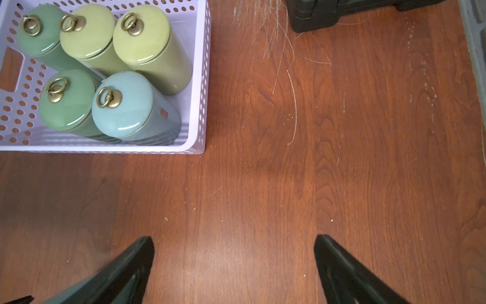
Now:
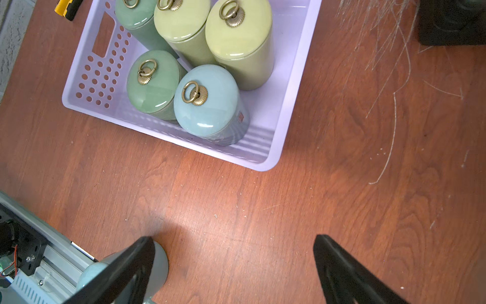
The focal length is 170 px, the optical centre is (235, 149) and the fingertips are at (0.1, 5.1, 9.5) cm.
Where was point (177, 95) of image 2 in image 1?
[93, 104]
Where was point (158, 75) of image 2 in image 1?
[71, 90]
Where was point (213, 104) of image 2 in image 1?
[129, 103]
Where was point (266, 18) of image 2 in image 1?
[163, 24]
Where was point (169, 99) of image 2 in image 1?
[87, 111]
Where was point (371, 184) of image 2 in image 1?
[289, 144]
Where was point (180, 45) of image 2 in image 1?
[93, 62]
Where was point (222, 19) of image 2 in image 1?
[125, 30]
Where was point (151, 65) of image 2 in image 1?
[61, 83]
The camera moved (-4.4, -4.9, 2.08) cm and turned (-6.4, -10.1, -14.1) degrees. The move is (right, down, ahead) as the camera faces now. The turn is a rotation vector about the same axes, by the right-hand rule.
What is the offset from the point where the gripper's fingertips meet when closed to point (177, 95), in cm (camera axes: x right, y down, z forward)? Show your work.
Same point in image 1: (93, 104)
Lens distortion: small
Without the rotation = (93, 104) rotated by (6.4, 10.1, 14.1) degrees = (148, 62)
Shift in y = 62 − 95 = -33 px
Pixels from centre = 62 − 149 = -87 px
Depth = (focal length × move down − pixels from centre × move ahead) / shift = (170 × (-4.9) − (-87) × 2.08) / (-33) = (-833 − (-180.96)) / (-33) = -652.04 / (-33) = 19.8 cm
Right of the camera ≈ -6.7 cm
Down from the camera ≈ -5.8 cm
From the fingertips = (right, down, depth) − fingertips = (-6.7, -5.8, 19.8) − (0.1, 5.1, 9.5) = (-6.8, -10.9, 10.3) cm
Between the fingers? no
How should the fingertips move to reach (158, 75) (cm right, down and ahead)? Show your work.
Same point in image 1: (71, 90)
Lens distortion: small
Without the rotation = (71, 90) rotated by (6.4, 10.1, 14.1) degrees = (133, 45)
Shift in y = 45 − 75 = -30 px
Pixels from centre = 45 − 149 = -104 px
Depth = (focal length × move down − pixels from centre × move ahead) / shift = (170 × (-4.9) − (-104) × 2.08) / (-30) = (-833 − (-216.32)) / (-30) = -616.68 / (-30) = 20.6 cm
Right of the camera ≈ -9.3 cm
Down from the camera ≈ -8.4 cm
From the fingertips = (right, down, depth) − fingertips = (-9.3, -8.4, 20.6) − (0.1, 5.1, 9.5) = (-9.4, -13.5, 11.1) cm
Between the fingers? no
